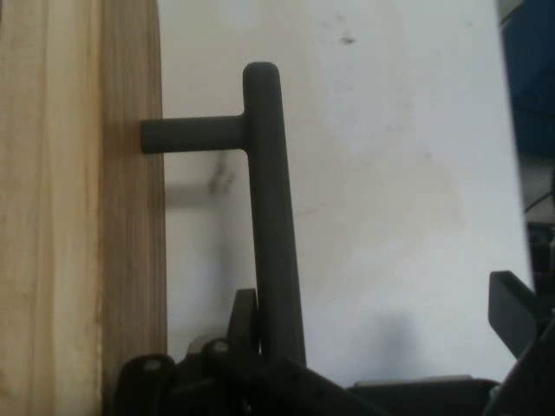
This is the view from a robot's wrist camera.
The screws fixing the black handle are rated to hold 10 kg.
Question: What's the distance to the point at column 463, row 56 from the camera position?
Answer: 30 centimetres

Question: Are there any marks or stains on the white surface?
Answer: Yes, the white surface has some marks and stains.

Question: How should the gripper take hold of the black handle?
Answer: Close firmly around the long bar.

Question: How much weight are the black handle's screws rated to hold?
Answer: 10 kg

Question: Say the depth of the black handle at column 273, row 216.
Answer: 17 centimetres

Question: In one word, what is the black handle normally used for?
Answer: Pulling

